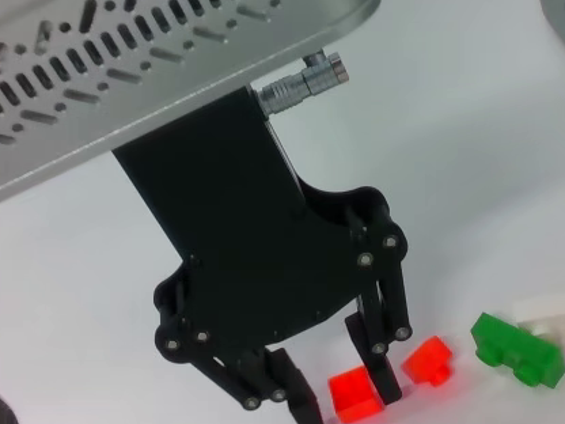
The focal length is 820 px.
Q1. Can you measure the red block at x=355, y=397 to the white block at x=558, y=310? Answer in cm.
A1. About 8.1 centimeters, straight-line.

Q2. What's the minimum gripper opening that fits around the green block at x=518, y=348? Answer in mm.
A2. About 15 millimeters across.

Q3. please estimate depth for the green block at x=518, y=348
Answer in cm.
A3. The green block at x=518, y=348 sits about 29.6 centimeters away.

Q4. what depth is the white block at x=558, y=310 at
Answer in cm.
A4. The white block at x=558, y=310 sits about 30.0 centimeters away.

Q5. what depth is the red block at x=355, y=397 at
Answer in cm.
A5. The red block at x=355, y=397 sits about 30.5 centimeters away.

